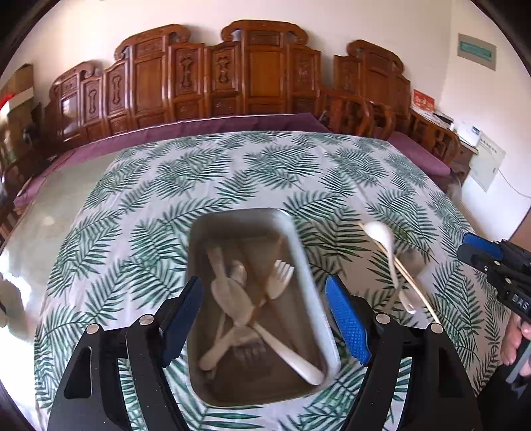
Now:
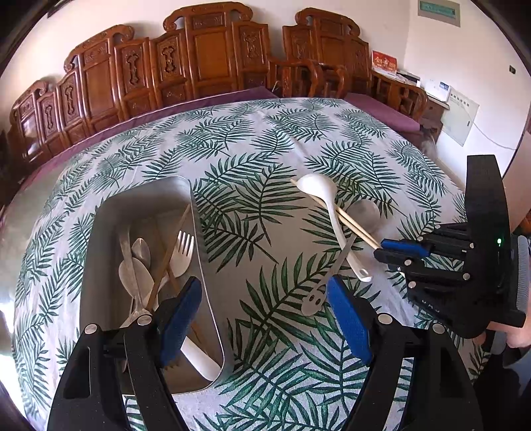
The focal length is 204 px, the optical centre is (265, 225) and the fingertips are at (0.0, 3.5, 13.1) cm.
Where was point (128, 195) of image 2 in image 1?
[224, 216]
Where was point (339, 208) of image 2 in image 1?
[393, 254]
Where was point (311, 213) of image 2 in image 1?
[374, 256]
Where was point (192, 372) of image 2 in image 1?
[288, 379]
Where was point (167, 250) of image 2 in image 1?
[259, 273]
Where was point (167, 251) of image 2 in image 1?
[260, 274]
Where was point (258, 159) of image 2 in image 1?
[328, 198]
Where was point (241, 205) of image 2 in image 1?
[320, 241]
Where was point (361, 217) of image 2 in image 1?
[410, 264]
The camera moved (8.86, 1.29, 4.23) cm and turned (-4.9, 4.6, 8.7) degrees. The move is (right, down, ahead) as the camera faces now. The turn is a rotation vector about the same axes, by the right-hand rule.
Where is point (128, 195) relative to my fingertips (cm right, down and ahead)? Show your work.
Match in image 1: (224, 216)
Lens distortion: too large to triangulate
Estimated depth: about 20.0 cm
Right of the camera: about -16.0 cm
Down from the camera: about -3.5 cm
Offset = (right, down, depth) - fingertips = (-16.0, -3.5, 20.0) - (0.0, 3.5, 13.1) = (-16.0, -7.0, 6.9) cm
Between the fingers? no
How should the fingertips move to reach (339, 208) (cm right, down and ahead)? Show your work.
Match in image 1: (393, 254)
Lens distortion: too large to triangulate
Estimated depth: about 23.7 cm
Right of the camera: about 9.1 cm
Down from the camera: about -2.1 cm
Offset = (right, down, depth) - fingertips = (9.1, -2.1, 23.7) - (0.0, 3.5, 13.1) = (9.1, -5.6, 10.6) cm
Between the fingers? no
